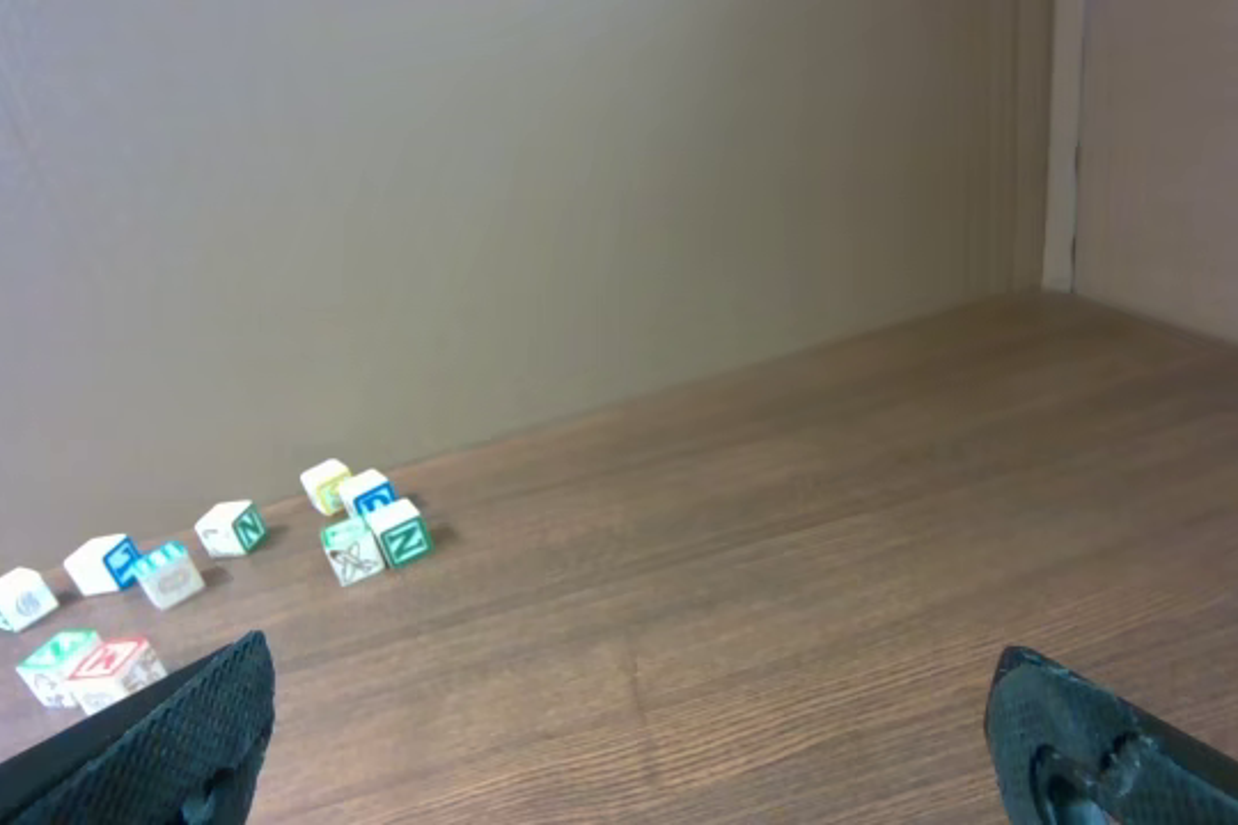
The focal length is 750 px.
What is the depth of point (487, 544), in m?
0.487
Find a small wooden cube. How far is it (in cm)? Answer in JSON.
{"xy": [49, 665], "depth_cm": 41.3}
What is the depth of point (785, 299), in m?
0.650
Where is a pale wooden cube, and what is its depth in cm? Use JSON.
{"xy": [19, 599], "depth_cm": 50.8}
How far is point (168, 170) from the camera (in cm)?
50.7
